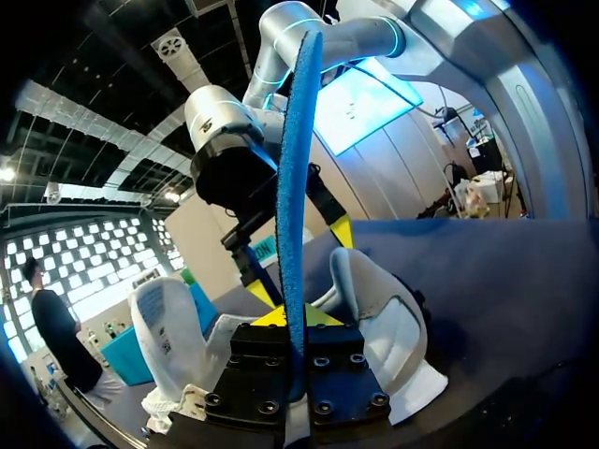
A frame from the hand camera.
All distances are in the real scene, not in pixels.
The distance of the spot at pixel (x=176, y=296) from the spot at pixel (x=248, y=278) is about 0.090 meters.
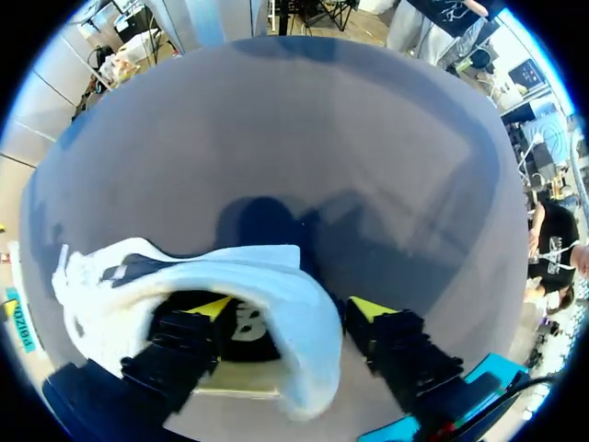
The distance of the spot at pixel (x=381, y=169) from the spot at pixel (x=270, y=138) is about 0.117 meters.
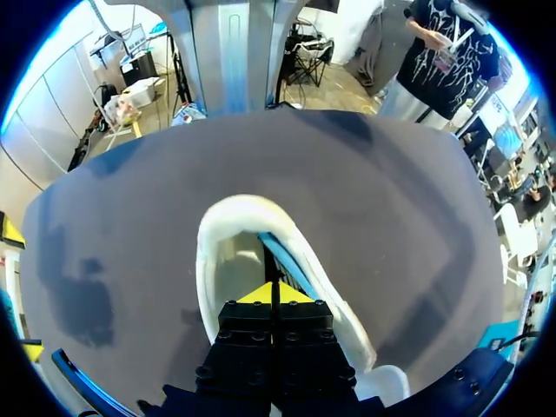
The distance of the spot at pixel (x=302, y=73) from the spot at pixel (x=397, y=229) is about 2.217 meters.
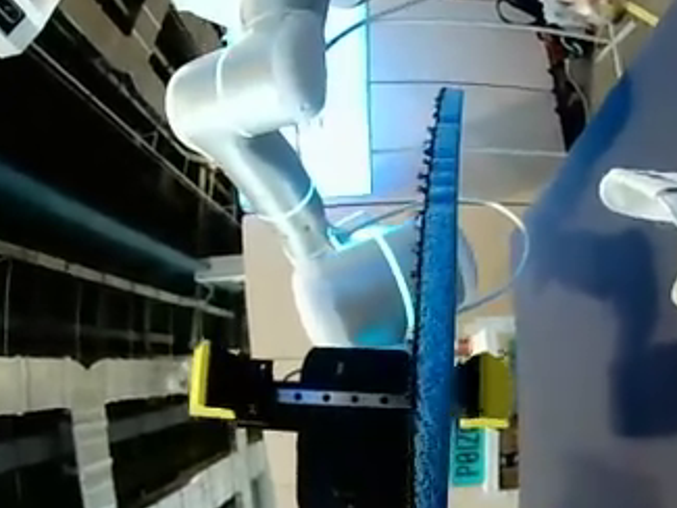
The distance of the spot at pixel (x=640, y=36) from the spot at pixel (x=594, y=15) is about 0.327 meters.
